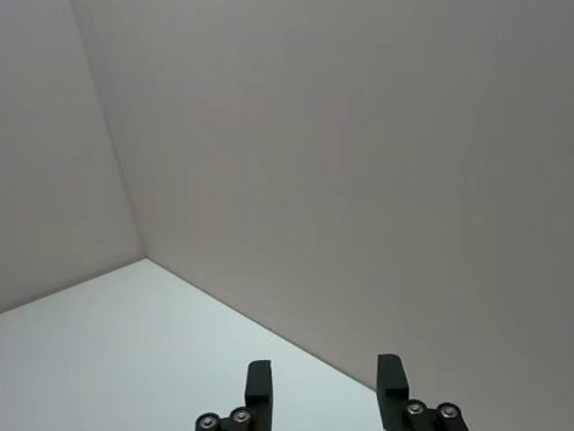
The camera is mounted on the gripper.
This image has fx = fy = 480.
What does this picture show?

Two black gripper fingers are in front of a plain white surface that meets bare greyish walls at a corner.

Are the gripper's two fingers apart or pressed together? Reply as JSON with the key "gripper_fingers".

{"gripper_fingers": "apart"}

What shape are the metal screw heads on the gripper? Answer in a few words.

Round

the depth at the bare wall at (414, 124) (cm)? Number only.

31.4

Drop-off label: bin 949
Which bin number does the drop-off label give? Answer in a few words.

Bin 949

